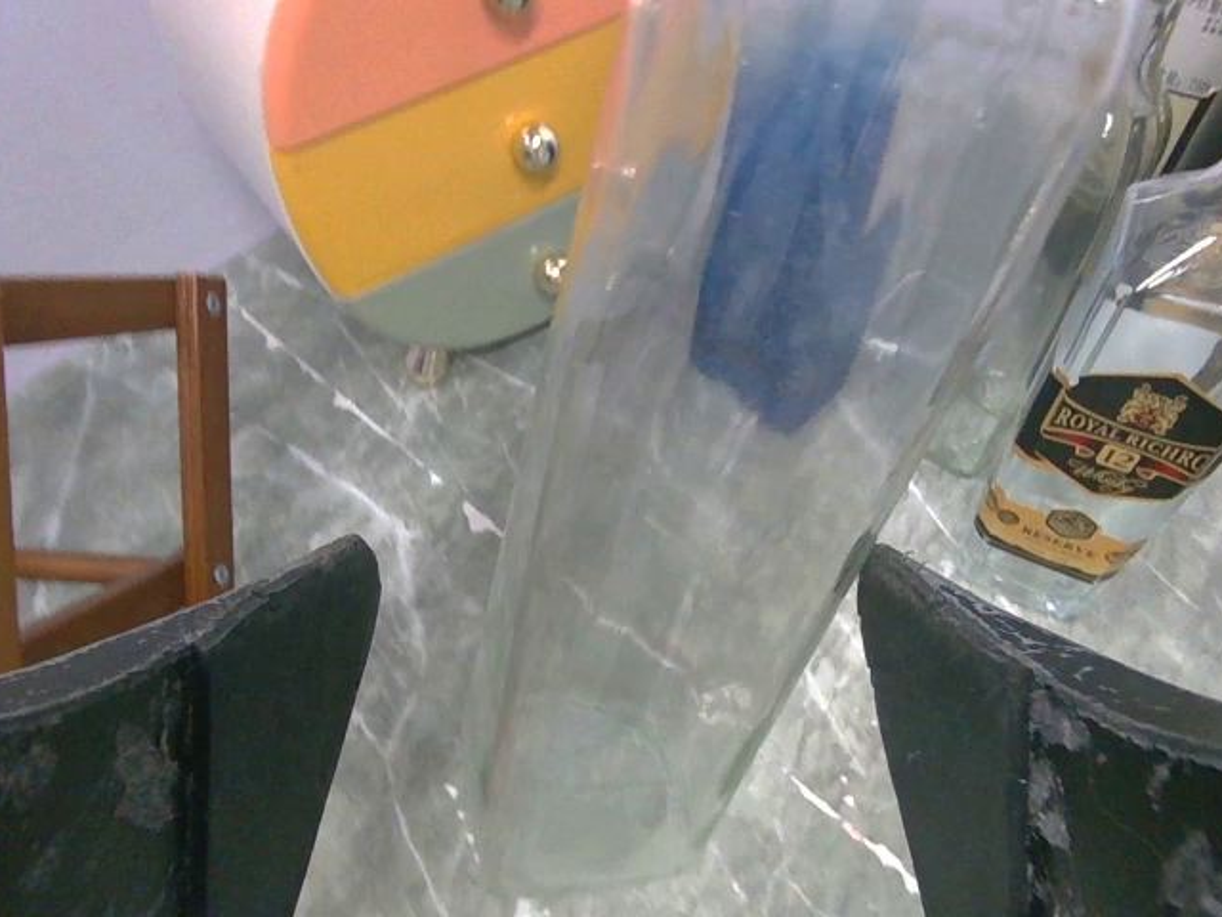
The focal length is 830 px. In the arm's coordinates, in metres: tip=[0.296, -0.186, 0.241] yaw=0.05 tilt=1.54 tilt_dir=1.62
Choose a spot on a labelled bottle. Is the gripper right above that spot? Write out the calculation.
Labelled bottle: at (1158, 384)
Where the gripper would land: (660, 852)
Offset right in the image ≈ 0.166 m
Offset up in the image ≈ 0.105 m
Image right, in the arm's axes = (cos(yaw), sin(yaw)) = (cos(0.05), sin(0.05)) = (0.999, 0.050)
Image up, in the arm's axes = (-sin(yaw), cos(yaw)) = (-0.050, 0.999)
Move = offset right · image right + offset up · image up = 0.166 · (0.999, 0.050) + 0.105 · (-0.050, 0.999) = (0.161, 0.113) m
New position = tip + move = (0.296, -0.186) + (0.161, 0.113) = (0.457, -0.073) m
Distance to move = √(0.161² + 0.113²) = 0.197 m
Lined up (within 0.02 m)? 0.197 ≥ 0.02, so no
